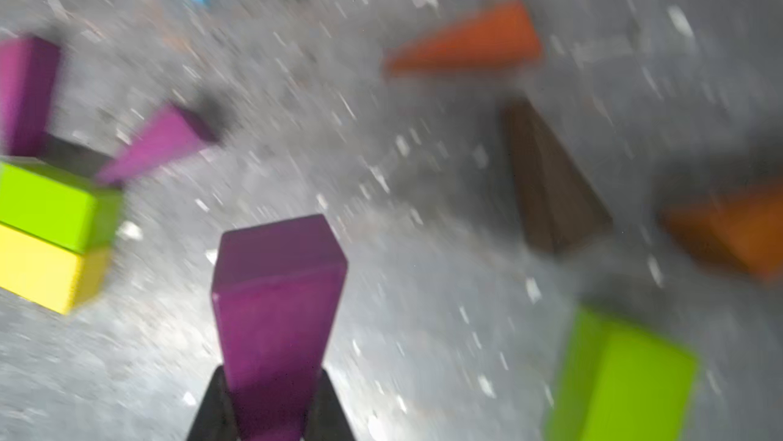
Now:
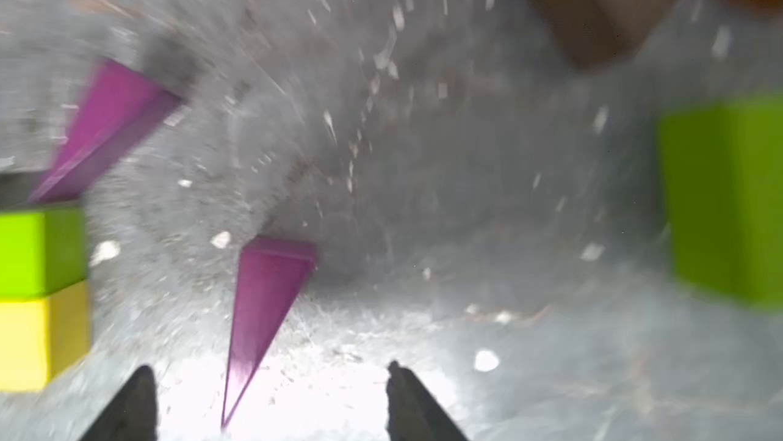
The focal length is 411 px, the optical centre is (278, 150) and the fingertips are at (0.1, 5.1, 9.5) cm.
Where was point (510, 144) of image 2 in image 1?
[454, 279]
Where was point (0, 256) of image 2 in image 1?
[59, 214]
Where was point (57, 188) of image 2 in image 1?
[112, 178]
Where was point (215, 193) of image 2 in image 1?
[220, 221]
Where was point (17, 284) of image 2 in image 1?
[65, 238]
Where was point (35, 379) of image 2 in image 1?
[59, 305]
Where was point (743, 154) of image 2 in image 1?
[610, 372]
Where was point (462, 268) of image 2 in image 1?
[382, 354]
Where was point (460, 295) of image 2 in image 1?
[373, 370]
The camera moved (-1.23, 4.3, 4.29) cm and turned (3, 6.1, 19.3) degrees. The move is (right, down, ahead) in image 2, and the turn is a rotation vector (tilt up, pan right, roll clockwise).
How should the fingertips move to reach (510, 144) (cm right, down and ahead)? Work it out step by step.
Match in image 1: (454, 279)
Lens distortion: small, but non-square pixels can throw off triangulation
Depth by eye ≈ 16.4 cm
Right of the camera = (x - centre x) × depth / focal length = (510 - 278) × 16.4 / 411 = 9.3 cm
Down from the camera = (y - centre y) × depth / focal length = (144 - 150) × 16.4 / 411 = -0.2 cm
Offset = (right, down, depth) - fingertips = (9.3, -0.2, 16.4) - (0.1, 5.1, 9.5) = (9.2, -5.3, 6.9) cm
Between the fingers? no
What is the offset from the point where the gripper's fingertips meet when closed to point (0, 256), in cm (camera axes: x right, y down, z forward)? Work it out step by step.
Match in image 1: (59, 214)
Lens distortion: small
Corrected for the turn = (59, 214) rotated by (-3, -6.1, -19.3) degrees = (37, 323)
Shift in y = 323 - 256 = 67 px
Pixels from centre = 323 - 150 = 173 px
Depth = (focal length × move down - pixels from centre × move ahead) / shift = (411 × 4.3 - 173 × 4.29) / 67 = (1767.3 - 742.17) / 67 = 1025.13 / 67 = 15.3 cm
Right of the camera ≈ -10.3 cm
Down from the camera ≈ 3.7 cm
Offset = (right, down, depth) - fingertips = (-10.3, 3.7, 15.3) - (0.1, 5.1, 9.5) = (-10.4, -1.4, 5.8) cm
Between the fingers? no
